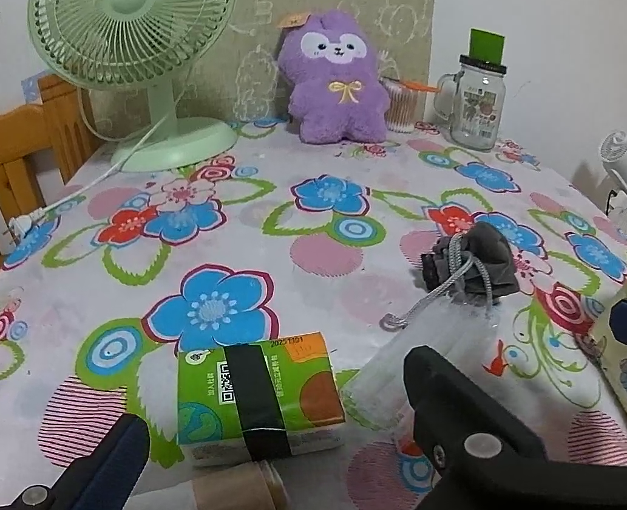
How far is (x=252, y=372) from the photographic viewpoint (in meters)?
0.161

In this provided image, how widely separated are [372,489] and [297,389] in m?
0.057

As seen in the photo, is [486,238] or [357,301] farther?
[357,301]

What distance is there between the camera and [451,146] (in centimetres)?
52.0

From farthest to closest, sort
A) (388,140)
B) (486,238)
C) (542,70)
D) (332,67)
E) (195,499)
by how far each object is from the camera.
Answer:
1. (542,70)
2. (388,140)
3. (332,67)
4. (486,238)
5. (195,499)

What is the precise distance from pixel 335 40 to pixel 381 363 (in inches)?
17.68

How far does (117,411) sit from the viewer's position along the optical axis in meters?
0.162

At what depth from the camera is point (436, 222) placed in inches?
12.88

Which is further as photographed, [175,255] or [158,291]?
[175,255]

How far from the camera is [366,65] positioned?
0.468 m

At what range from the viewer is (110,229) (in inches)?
12.12

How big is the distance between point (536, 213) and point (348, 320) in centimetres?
28.4

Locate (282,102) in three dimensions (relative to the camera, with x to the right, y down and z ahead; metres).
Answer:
(-0.047, -0.253, 0.580)

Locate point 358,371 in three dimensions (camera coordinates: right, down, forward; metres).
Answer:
(0.025, 0.062, 0.193)

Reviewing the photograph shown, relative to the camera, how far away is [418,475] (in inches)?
5.68

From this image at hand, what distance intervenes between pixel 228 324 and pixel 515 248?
0.826ft

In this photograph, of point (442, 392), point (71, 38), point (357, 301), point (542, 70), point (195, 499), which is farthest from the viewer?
point (542, 70)

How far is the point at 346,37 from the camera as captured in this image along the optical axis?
1.540ft

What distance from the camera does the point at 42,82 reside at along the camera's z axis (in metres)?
0.421

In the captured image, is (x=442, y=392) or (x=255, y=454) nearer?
(x=442, y=392)

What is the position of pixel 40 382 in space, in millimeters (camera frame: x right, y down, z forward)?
(-164, 70, 171)

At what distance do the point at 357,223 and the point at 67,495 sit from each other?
28.8cm

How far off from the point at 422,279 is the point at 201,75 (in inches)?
18.82
